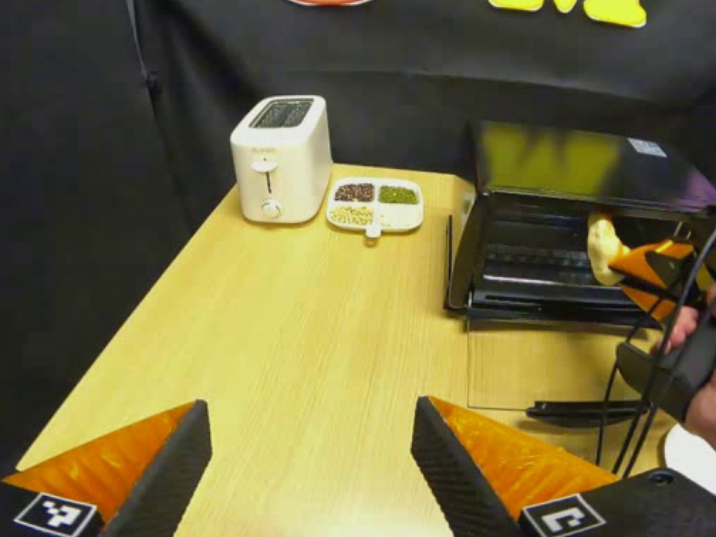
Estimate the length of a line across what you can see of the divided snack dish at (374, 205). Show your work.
Physical size ≈ 15.5 cm
Opposite edges: (324, 208), (425, 208)
Apparent size = 425 - 324 = 101 px
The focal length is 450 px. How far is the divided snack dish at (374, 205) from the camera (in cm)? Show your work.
Depth = focal length × physical size / apparent size = 450 × 15.5 / 101 = 69.1 cm
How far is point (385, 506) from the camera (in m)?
0.303
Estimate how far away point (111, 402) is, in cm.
38.7
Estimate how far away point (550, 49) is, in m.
0.718
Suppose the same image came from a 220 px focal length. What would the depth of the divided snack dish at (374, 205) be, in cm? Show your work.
Depth = focal length × physical size / apparent size = 220 × 15.5 / 101 = 33.8 cm
